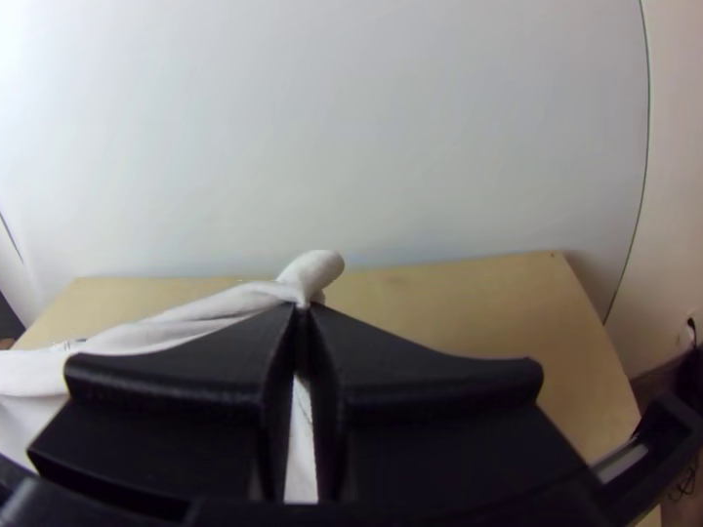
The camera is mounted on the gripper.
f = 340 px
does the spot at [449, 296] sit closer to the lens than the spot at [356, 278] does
yes

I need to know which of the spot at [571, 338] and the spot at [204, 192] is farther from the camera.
the spot at [204, 192]

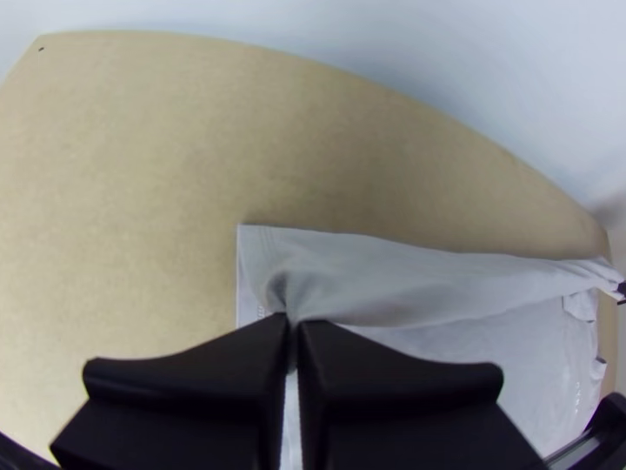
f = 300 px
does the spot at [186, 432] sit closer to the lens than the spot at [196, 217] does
yes

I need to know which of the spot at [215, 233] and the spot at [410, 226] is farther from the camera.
the spot at [410, 226]

